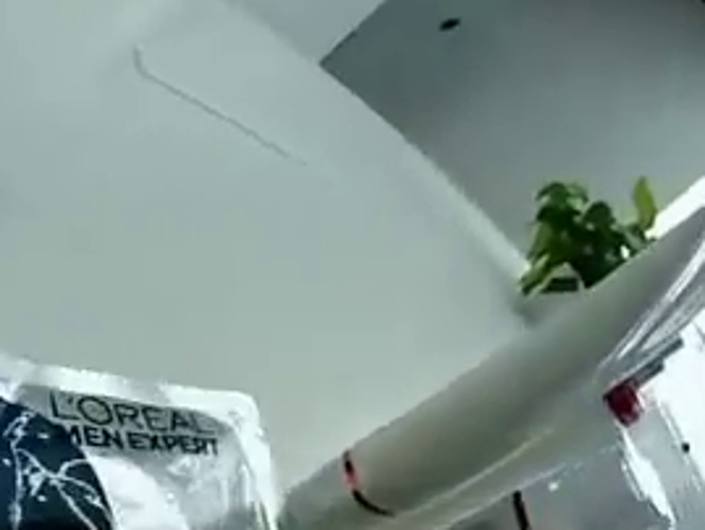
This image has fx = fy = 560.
Operator: Next: point (703, 394) or the long white tube located at (501, 415), which is closer to the camera?
Robot: The long white tube located at (501, 415)
Operator: Who's farther from the camera here, the potted plant located at (583, 234) or point (402, 59)?
Robot: Point (402, 59)
Operator: How long would a straight line from the potted plant located at (583, 234) to the long white tube located at (501, 415) be?
Robot: About 36.1in
Operator: What is the distance between the camera and point (585, 153)?
Robot: About 103.1in
Operator: Tell me how far into the scene point (119, 410) sits, measured from the camera.
Robot: About 6.4in
Operator: Point (402, 59) is how far from point (132, 135)?
Robot: About 134.2in
Operator: Which is farther out, point (132, 135) or point (661, 510)?
Robot: Point (132, 135)
